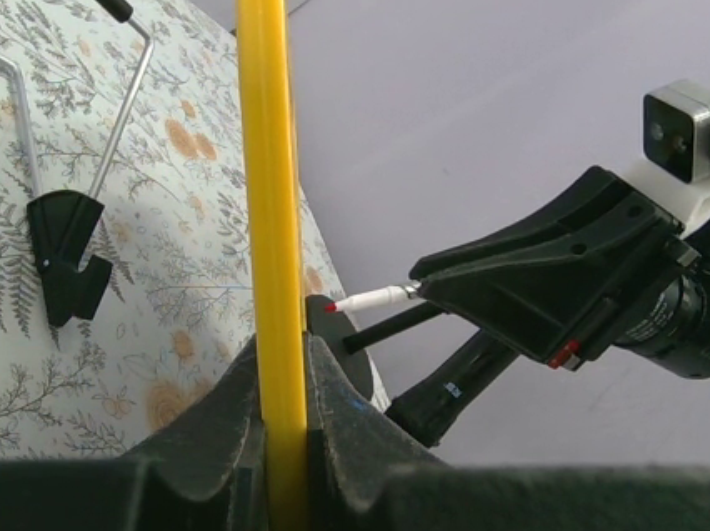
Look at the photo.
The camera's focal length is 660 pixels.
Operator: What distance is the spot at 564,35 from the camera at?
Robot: About 729 millimetres.
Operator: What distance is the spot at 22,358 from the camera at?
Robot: About 285 millimetres.
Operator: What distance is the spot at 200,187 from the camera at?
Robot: About 532 millimetres.
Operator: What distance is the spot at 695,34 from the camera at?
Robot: About 680 millimetres.
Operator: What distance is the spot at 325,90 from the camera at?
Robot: About 835 millimetres.
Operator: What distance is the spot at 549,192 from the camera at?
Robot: About 714 millimetres.
